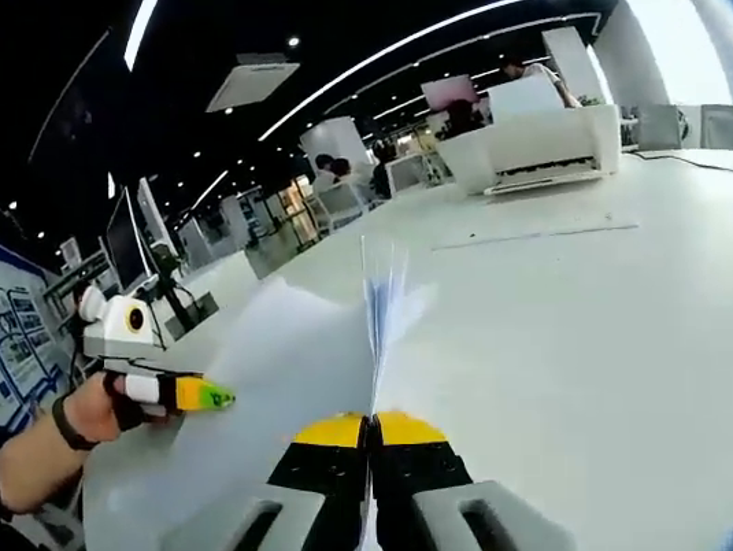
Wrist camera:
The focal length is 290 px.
(1) what depth is the table located at [587, 321] at
(in centimeters)
Solution: From where the picture was taken, the table located at [587, 321] is about 15.4 centimetres away.
(2) what depth is the white printer-like machine located at [539, 144] at
(in centimeters)
Solution: From where the picture was taken, the white printer-like machine located at [539, 144] is about 48.9 centimetres away.
(3) what depth is the surface at [341, 219] at
(in centimeters)
Solution: From where the picture was taken, the surface at [341, 219] is about 301.2 centimetres away.
(4) what depth is the surface at [197, 348] at
(in centimeters)
Solution: From where the picture was taken, the surface at [197, 348] is about 41.6 centimetres away.
(5) what depth is the surface at [470, 207] at
(in centimeters)
Solution: From where the picture was taken, the surface at [470, 207] is about 54.9 centimetres away.
